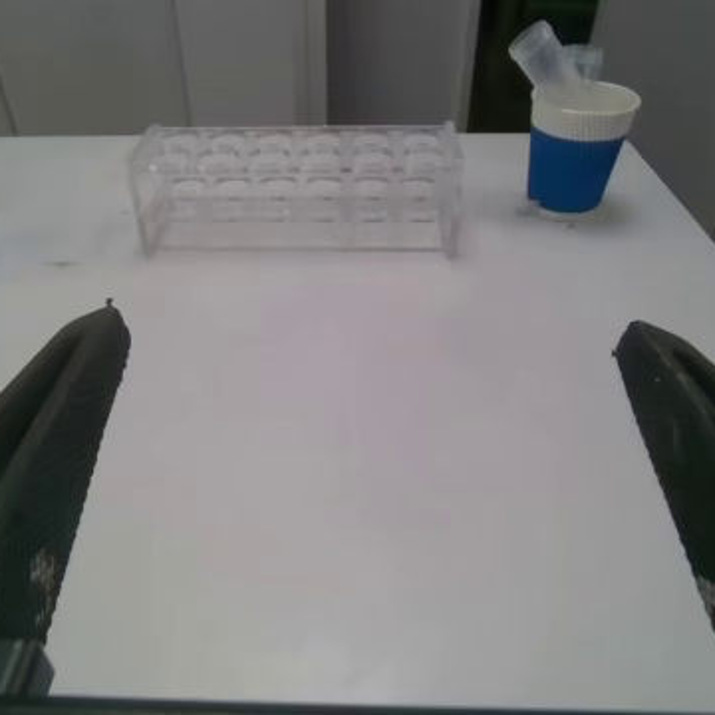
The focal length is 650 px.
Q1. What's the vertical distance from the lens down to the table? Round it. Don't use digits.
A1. ten inches

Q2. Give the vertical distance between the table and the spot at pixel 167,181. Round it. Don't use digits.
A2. two inches

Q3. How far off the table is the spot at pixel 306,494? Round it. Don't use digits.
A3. zero inches

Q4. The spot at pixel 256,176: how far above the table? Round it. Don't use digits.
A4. two inches

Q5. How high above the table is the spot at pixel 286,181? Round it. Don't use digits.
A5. two inches

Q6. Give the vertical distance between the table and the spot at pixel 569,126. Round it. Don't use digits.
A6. three inches

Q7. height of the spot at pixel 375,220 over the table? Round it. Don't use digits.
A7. one inch

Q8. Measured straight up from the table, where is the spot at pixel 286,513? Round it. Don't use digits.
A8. zero inches

